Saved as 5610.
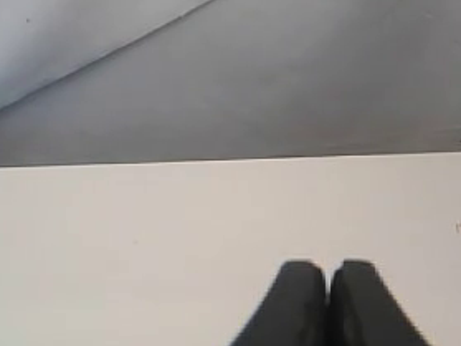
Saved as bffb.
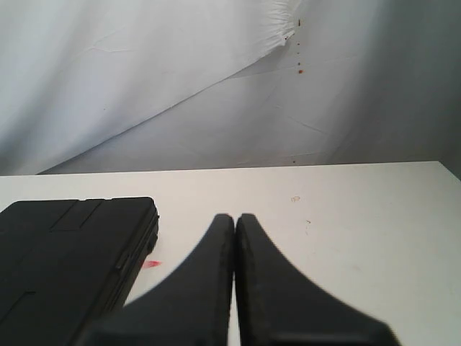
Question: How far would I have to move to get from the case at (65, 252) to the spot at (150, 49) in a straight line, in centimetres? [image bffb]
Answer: 57

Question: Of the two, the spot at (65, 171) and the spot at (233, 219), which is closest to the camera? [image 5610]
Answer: spot at (233, 219)

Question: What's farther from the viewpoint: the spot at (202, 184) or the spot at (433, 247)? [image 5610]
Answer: spot at (202, 184)

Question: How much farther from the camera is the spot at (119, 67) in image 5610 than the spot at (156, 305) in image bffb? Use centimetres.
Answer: 89

